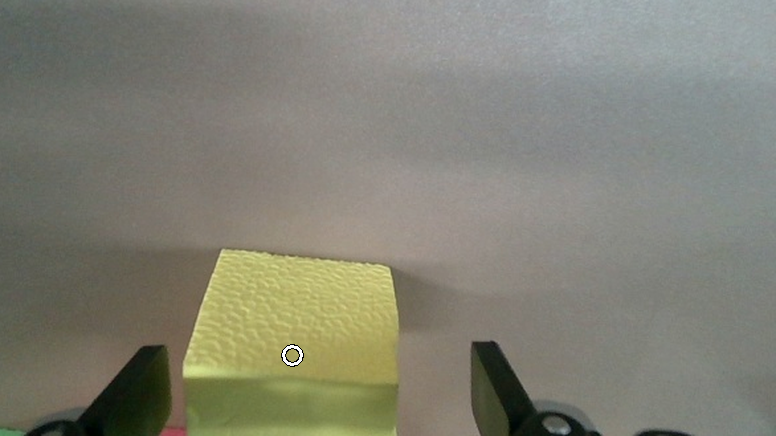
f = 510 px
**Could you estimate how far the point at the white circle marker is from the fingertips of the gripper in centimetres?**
3.2

